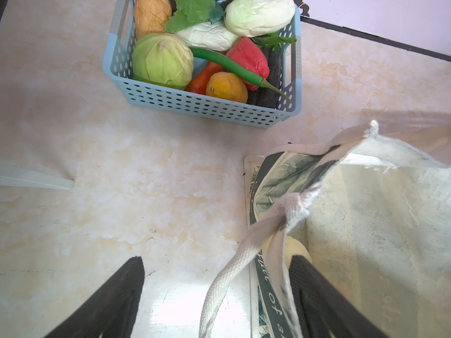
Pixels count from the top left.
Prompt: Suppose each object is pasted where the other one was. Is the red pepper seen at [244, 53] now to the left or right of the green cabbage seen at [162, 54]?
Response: left

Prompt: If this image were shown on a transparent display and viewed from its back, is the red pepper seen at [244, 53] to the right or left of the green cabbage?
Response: left

